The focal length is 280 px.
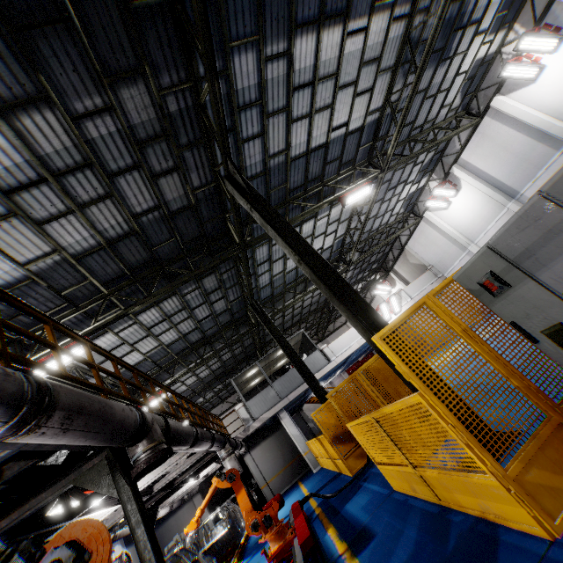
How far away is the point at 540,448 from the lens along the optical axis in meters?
2.83

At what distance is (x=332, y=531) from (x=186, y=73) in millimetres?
10967

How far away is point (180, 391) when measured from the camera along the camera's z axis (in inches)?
792

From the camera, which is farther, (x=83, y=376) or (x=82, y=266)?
(x=83, y=376)

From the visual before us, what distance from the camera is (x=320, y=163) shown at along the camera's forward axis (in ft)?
37.8

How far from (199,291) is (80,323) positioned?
4533 millimetres

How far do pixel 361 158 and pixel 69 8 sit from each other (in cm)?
1119

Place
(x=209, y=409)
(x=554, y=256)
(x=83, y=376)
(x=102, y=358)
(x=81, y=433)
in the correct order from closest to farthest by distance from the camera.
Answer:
(x=554, y=256) → (x=81, y=433) → (x=83, y=376) → (x=102, y=358) → (x=209, y=409)

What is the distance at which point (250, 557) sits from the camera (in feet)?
32.8

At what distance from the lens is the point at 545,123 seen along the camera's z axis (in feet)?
43.0

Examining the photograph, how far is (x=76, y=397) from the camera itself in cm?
271

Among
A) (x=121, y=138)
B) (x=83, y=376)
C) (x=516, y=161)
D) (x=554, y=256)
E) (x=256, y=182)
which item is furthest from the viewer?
(x=516, y=161)

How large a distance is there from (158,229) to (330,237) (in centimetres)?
1056

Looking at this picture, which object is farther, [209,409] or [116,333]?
[209,409]

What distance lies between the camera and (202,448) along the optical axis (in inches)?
292

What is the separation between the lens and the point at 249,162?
30.5 feet

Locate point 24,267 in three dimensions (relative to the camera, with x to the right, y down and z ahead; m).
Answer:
(-6.63, -0.35, 7.25)

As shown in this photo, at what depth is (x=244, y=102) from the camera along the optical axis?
7.74 m

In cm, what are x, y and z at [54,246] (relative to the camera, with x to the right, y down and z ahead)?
(-591, -91, 734)

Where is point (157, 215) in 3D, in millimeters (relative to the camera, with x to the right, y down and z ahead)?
(-3804, -2029, 8602)

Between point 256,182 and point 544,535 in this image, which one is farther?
point 256,182

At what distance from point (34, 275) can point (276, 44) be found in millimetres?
8777

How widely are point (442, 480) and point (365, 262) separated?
22.1 metres
